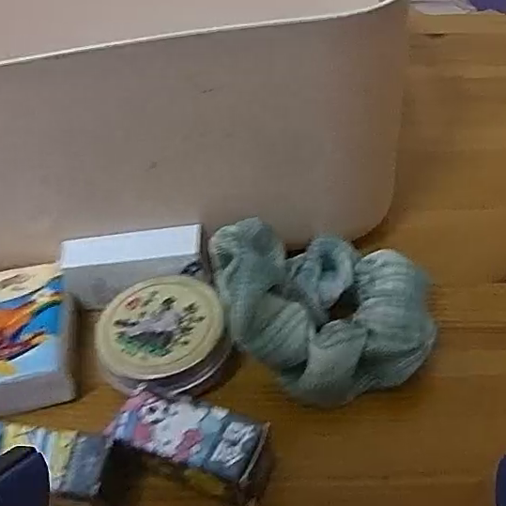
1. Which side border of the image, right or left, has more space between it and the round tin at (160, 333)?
Right.
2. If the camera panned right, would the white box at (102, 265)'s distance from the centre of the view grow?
Yes.
